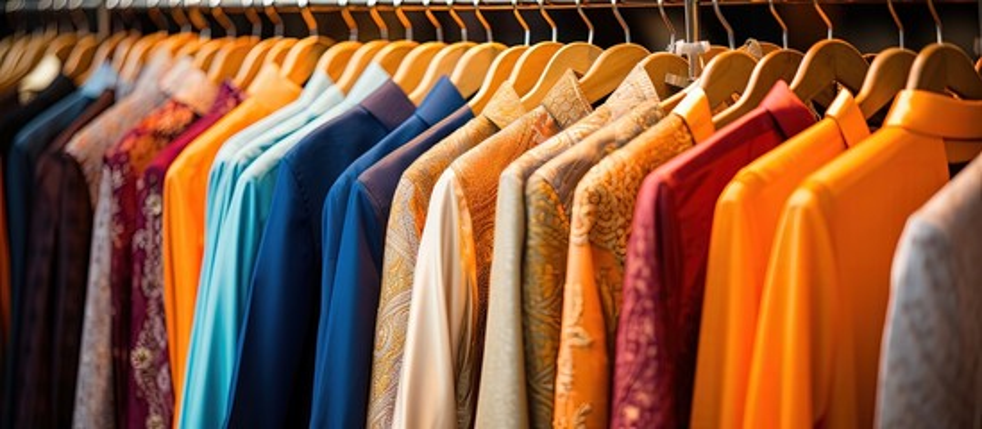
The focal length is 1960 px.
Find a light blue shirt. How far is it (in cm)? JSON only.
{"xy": [251, 138], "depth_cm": 313.8}
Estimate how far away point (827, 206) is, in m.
2.351
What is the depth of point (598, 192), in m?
2.500
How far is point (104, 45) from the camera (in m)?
3.935
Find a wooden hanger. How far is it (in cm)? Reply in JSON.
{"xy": [762, 83], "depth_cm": 270.9}
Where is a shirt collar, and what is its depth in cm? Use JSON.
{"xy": [848, 118], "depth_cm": 256.1}
